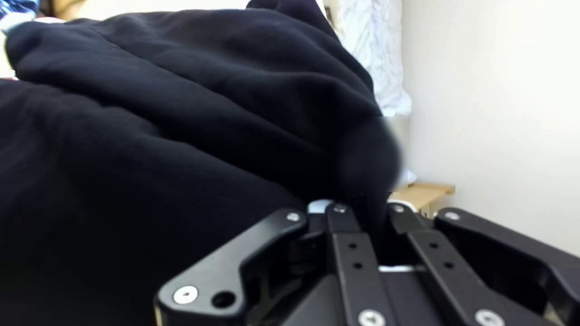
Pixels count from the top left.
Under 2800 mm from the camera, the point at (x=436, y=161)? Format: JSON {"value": true}
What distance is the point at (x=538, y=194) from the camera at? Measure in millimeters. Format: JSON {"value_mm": 1630}
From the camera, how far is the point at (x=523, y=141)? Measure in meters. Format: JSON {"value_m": 1.585}
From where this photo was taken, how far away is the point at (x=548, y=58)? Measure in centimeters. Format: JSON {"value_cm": 141.1}
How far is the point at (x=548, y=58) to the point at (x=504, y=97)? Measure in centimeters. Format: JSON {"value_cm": 22.2}
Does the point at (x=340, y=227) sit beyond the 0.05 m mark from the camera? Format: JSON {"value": true}
